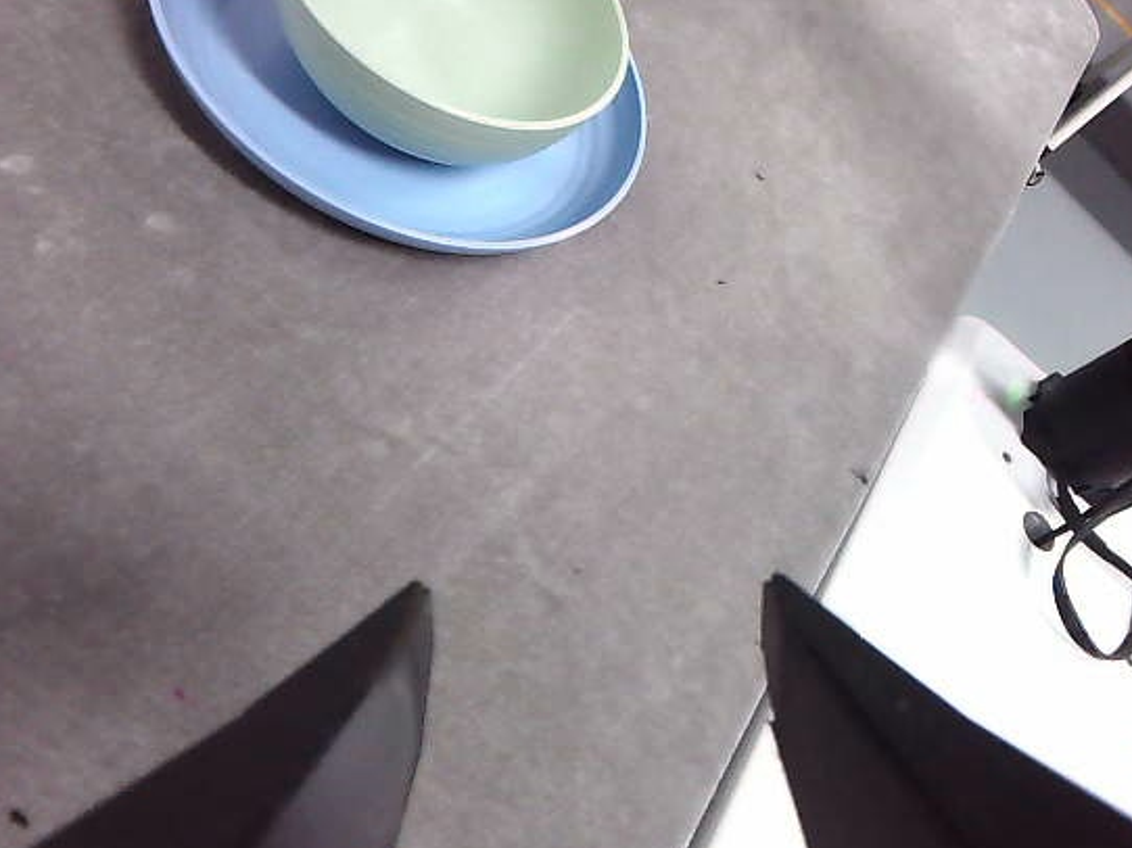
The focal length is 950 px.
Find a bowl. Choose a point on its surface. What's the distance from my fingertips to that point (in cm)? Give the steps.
Where the fingertips would meet: pixel (608, 607), depth ≈ 12.3 cm
Bowl: pixel (447, 11), depth ≈ 40.9 cm
Ahead = object depth - fingertip depth = 40.9 - 12.3 = 28.6 cm
Right of the fingertips ≈ -6.7 cm
Down from the fingertips ≈ -18.8 cm
Straight-line distance = sqrt(ahead^2 + right^2 + down^2) = sqrt(28.6^2 + (-6.7)^2 + (-18.8)^2) = 34.9 cm
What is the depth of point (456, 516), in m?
0.313
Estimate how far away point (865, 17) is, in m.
0.606
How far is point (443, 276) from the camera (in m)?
0.356
